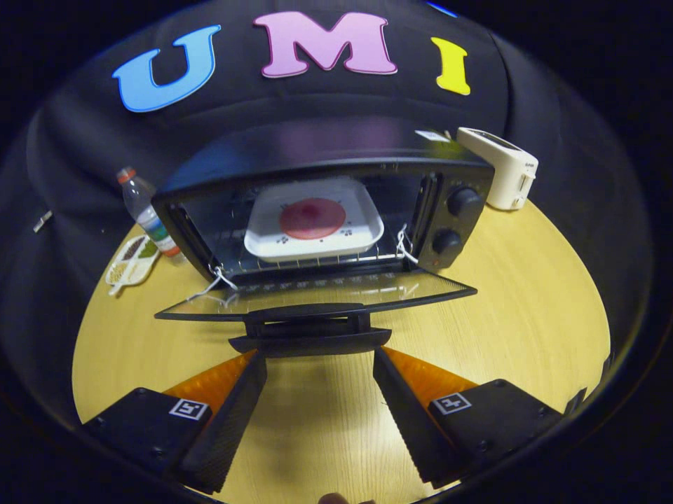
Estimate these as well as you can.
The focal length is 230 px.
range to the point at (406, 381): 9 cm
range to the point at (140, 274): 32 cm
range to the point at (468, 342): 23 cm
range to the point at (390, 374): 11 cm
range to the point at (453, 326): 25 cm
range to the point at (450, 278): 31 cm
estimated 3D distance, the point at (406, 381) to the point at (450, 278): 26 cm
